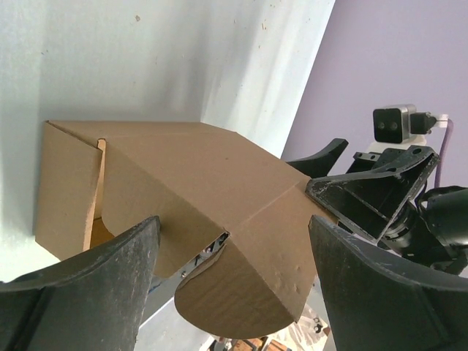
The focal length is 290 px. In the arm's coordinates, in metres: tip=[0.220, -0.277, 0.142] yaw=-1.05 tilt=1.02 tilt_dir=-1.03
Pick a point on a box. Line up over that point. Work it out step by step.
Box: at (197, 183)
Spot straight below the gripper: (231, 216)
Error right in the image ~ 0.006 m (measured in the arm's xy plane; from this camera angle, the point appears left of the landing spot)
Error up in the image ~ 0.006 m
Image right, in the arm's axes = (cos(yaw), sin(yaw)) = (cos(-1.05), sin(-1.05)) = (0.498, -0.867)
Image up, in the arm's axes = (-sin(yaw), cos(yaw)) = (0.867, 0.498)
Move = error right * image right + error up * image up = 0.006 * (0.498, -0.867) + 0.006 * (0.867, 0.498) = (0.008, -0.002) m
Target = tip + move = (0.220, -0.277) + (0.008, -0.002) = (0.228, -0.279) m
Length of the move = sqrt(0.008**2 + (-0.002)**2) = 0.008 m
Lined up before the move (within 0.02 m)? 0.008 < 0.02, so yes
